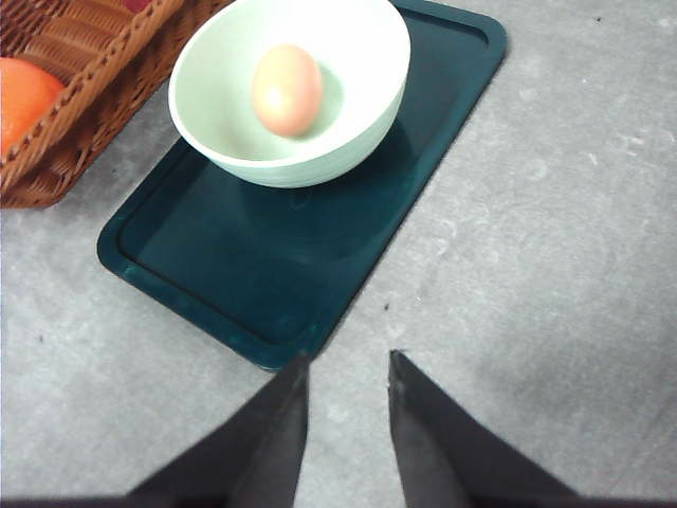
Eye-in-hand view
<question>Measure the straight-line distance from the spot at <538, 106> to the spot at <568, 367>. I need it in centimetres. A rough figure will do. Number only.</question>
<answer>16</answer>
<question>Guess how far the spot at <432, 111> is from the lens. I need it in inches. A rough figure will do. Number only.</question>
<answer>12</answer>
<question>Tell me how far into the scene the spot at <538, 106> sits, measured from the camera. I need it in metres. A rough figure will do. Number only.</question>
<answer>0.29</answer>
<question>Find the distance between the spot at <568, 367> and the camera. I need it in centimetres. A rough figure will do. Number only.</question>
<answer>23</answer>
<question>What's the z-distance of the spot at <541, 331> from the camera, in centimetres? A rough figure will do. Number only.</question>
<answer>24</answer>
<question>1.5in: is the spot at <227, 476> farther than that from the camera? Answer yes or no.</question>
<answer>yes</answer>
